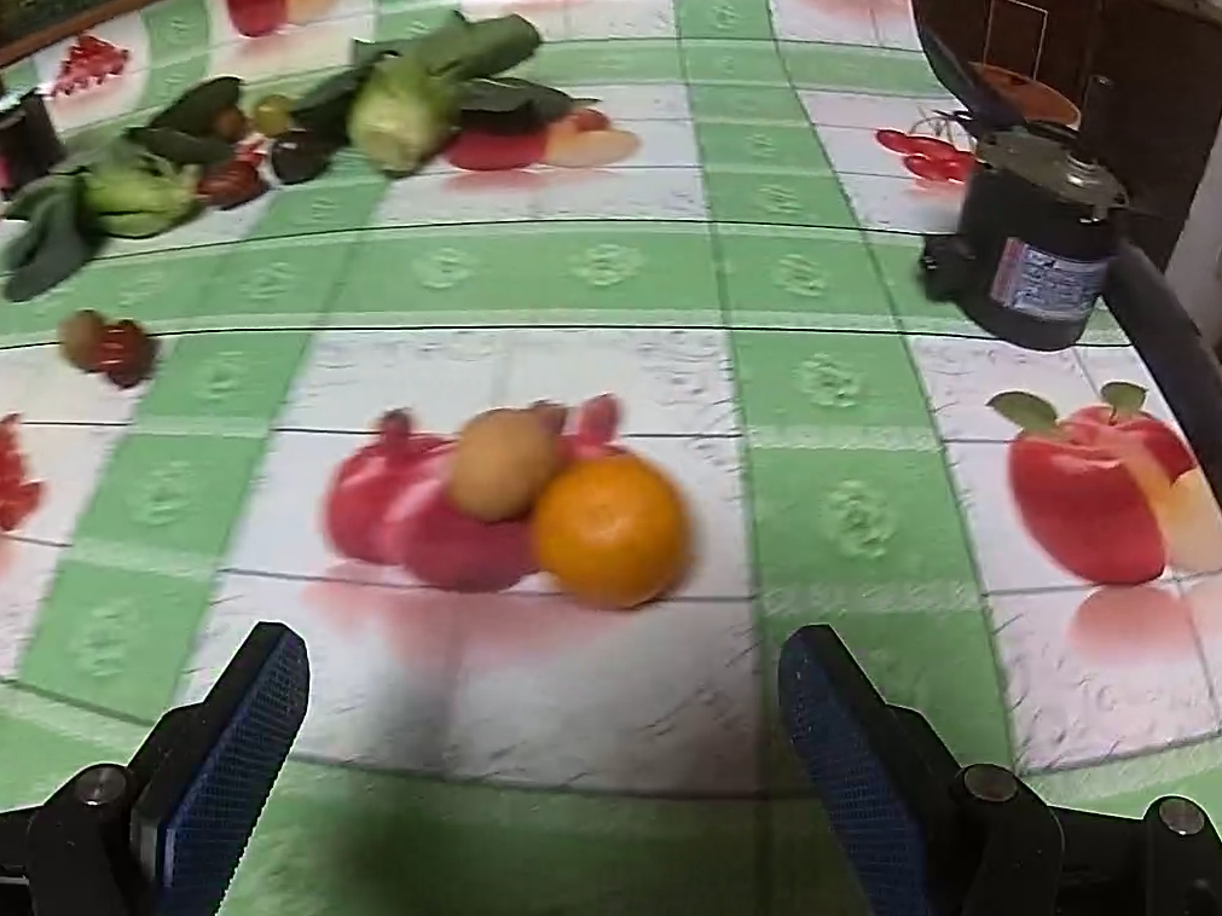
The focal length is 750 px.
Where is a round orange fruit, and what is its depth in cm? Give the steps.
Pixel: (611, 522)
Opposite edges: (536, 552), (687, 514)
Apparent size = sqrt((687 - 536)**2 + (552 - 514)**2) = 156 px
Physical size ~ 3.3 cm
Distance from the camera = focal length * physical size / apparent size = 750 * 3.3 / 156 = 15.9 cm
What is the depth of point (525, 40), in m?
0.33
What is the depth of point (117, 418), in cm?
22.8
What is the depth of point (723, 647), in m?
0.16
